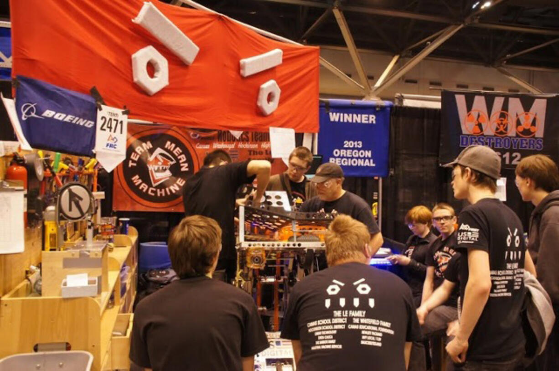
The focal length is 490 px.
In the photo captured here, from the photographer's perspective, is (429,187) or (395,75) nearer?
(429,187)

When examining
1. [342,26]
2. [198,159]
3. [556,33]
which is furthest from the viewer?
[556,33]

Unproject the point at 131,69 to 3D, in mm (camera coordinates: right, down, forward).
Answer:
(-972, -762, 3227)

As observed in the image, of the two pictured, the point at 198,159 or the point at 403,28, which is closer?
the point at 198,159

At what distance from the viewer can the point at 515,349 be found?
2.15m

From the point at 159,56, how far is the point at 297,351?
7.34ft

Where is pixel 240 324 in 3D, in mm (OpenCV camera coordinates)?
(-143, 509, 1797)

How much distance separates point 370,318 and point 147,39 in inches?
95.8

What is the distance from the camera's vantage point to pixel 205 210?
3.19 metres

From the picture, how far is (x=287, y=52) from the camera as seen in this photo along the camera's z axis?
13.8 ft

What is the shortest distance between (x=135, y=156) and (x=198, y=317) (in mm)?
3464

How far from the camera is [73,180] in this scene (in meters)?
3.53

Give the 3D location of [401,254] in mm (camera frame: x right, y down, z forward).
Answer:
(1180, 666, 4754)

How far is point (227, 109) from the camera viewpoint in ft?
12.4

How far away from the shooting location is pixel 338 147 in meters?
5.04

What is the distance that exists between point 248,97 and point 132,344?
247 centimetres

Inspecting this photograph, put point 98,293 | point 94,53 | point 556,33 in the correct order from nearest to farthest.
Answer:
point 98,293 → point 94,53 → point 556,33

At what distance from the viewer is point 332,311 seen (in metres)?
1.83

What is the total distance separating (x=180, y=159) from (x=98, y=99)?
2012 mm

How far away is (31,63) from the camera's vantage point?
2684 millimetres

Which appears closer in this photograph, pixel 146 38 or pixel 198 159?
pixel 146 38

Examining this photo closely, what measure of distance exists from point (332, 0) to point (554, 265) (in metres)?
5.10

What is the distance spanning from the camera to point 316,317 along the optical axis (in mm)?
1860
